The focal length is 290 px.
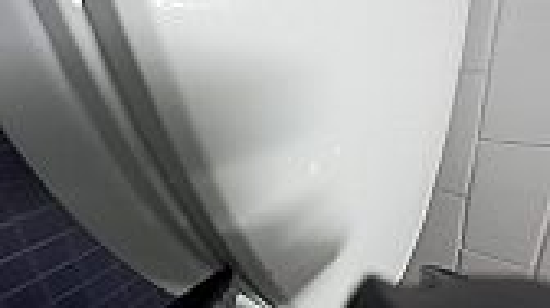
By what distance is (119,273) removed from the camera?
21.85 inches

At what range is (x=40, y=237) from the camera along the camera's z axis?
17.79 inches

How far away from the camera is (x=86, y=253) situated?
1.661 ft

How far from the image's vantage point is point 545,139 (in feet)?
1.113

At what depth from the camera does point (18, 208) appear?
0.426m

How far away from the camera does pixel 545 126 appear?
1.107 feet

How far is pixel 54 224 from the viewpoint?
464 millimetres

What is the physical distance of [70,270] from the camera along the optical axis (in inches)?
19.26

